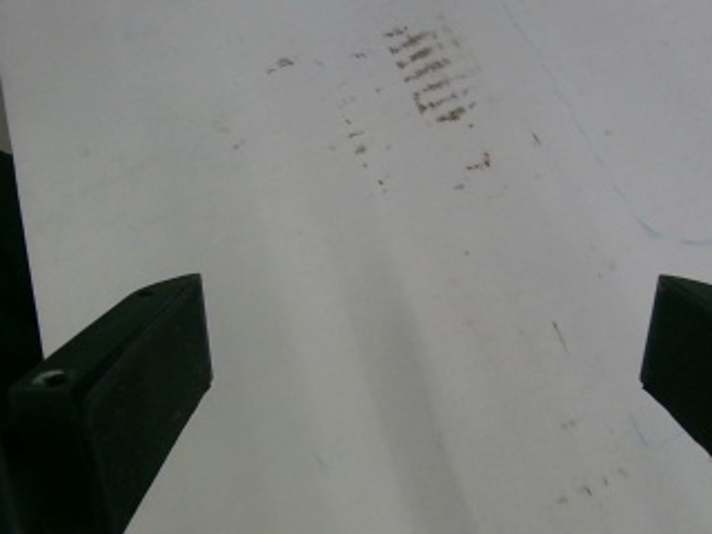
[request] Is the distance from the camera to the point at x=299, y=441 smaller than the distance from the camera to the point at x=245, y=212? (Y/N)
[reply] Y.
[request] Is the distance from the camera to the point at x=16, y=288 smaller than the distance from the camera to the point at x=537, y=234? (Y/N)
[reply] N.
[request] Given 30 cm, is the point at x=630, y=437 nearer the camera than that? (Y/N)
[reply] Y.
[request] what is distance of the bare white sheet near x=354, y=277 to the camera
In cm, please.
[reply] ~24.2 cm.
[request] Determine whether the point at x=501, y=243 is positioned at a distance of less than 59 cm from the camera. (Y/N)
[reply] Y.
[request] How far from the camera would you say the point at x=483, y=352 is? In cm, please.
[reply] ~22.5 cm.
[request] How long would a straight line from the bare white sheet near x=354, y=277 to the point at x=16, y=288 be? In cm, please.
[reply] ~29.2 cm.
